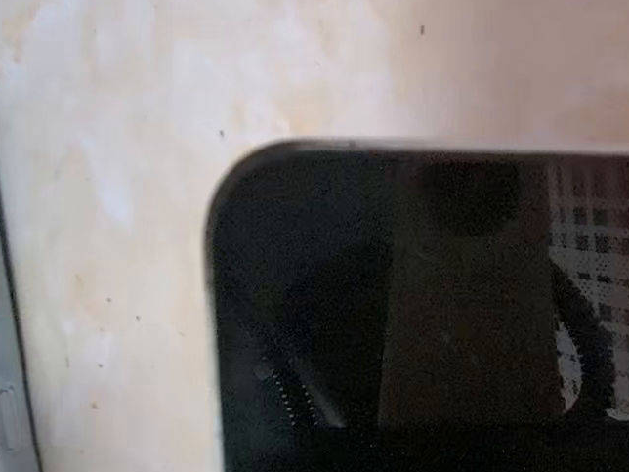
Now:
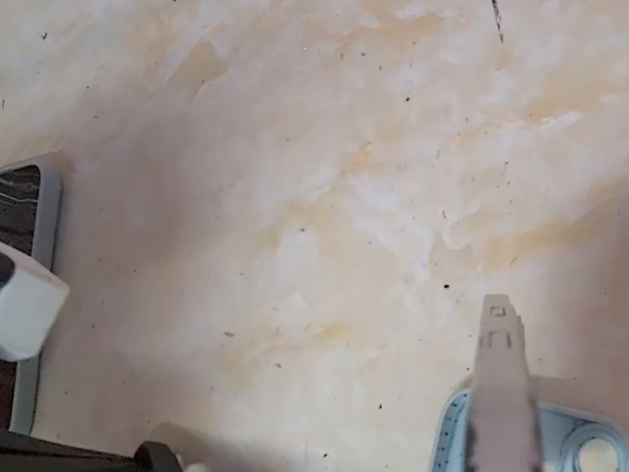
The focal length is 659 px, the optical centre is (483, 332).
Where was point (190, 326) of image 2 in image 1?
hidden
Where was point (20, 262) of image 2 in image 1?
moved
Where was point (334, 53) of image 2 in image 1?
out of view
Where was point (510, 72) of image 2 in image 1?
out of view
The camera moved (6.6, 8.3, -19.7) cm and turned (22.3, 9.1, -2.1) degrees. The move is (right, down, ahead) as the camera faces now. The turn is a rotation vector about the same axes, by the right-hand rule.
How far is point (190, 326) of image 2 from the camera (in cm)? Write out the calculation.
In image 1: hidden, so can't triangulate
Depth by eye ≈ 31.5 cm
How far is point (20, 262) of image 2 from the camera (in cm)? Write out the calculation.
In image 1: it moved, so can't triangulate
Depth by eye ≈ 20.8 cm
